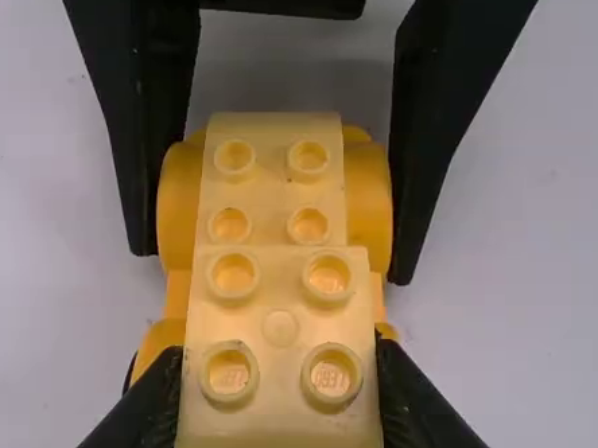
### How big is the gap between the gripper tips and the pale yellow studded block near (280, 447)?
1.5 centimetres

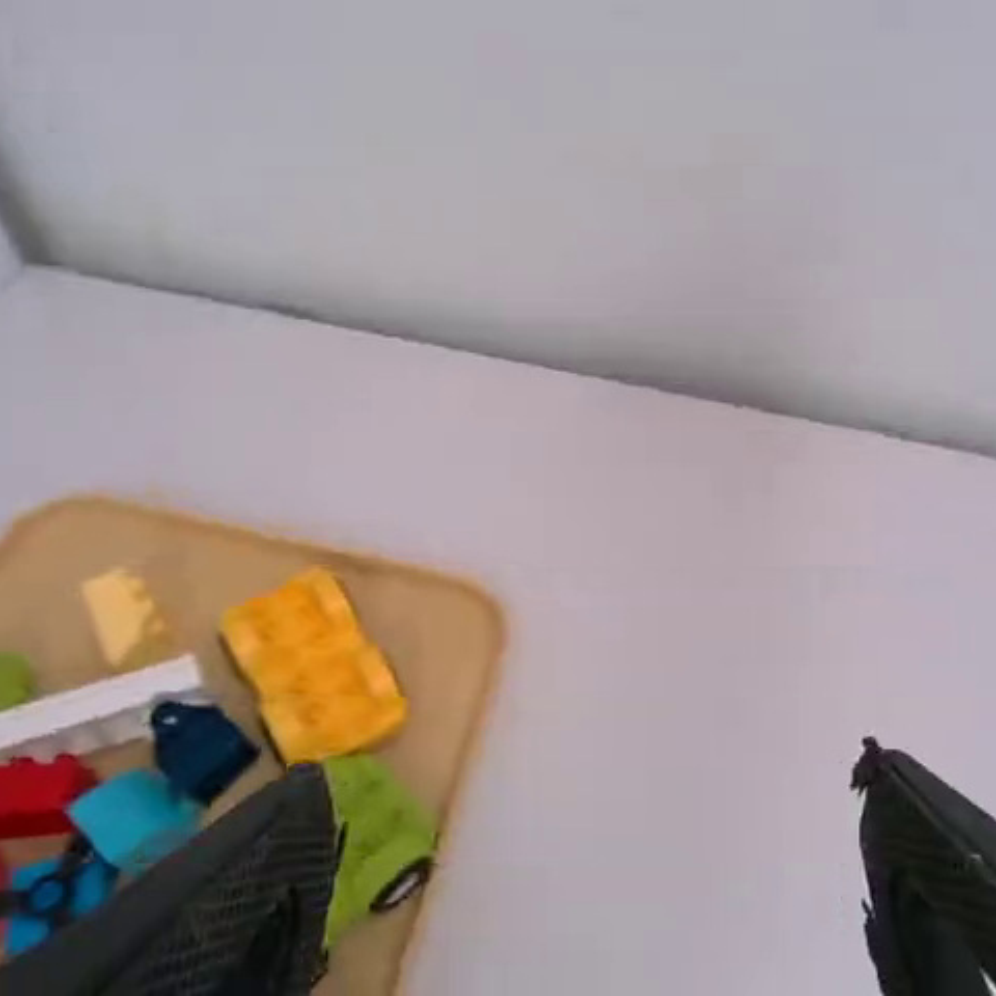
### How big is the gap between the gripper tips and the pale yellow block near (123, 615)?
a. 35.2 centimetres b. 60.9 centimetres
a

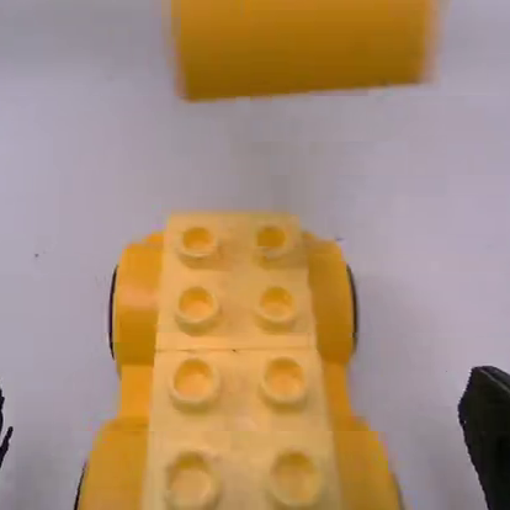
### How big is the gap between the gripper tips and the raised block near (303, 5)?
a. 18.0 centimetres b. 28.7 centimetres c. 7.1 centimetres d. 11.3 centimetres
c

